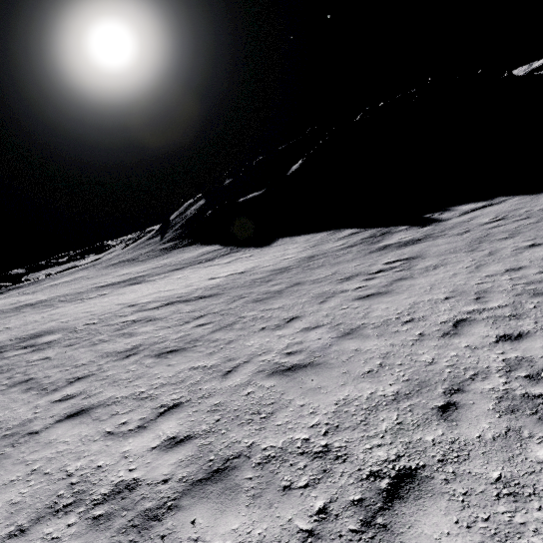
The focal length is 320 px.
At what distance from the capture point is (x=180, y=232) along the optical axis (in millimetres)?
53636

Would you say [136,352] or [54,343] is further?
[54,343]

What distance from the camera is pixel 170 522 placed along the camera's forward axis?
11.5ft

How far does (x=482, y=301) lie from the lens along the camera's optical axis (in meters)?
7.09

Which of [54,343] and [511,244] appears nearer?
[511,244]

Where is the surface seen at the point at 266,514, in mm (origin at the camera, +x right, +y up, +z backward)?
(-58, -2556, -3309)

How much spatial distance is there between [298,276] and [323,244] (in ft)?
25.7

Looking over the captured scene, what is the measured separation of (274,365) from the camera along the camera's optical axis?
21.4 ft

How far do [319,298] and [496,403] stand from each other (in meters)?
6.42

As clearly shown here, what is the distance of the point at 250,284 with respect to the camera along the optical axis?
588 inches

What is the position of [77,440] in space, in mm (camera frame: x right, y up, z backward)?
(-3383, -2959, -5580)

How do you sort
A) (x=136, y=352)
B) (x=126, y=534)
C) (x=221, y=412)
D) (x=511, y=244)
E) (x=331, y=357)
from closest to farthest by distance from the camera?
1. (x=126, y=534)
2. (x=221, y=412)
3. (x=331, y=357)
4. (x=136, y=352)
5. (x=511, y=244)

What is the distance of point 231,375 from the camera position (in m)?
6.56

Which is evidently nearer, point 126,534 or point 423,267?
point 126,534

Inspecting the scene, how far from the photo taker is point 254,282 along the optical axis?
1516 cm

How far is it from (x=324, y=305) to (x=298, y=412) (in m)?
4.90

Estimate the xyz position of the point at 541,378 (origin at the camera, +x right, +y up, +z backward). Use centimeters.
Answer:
(368, -147, -426)

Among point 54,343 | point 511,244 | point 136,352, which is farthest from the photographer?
point 54,343

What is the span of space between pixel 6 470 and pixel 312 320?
6614mm

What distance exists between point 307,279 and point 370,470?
9.84 metres

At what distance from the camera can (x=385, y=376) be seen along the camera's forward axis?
520cm

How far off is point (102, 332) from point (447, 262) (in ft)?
43.0

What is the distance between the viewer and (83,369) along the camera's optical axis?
906 cm
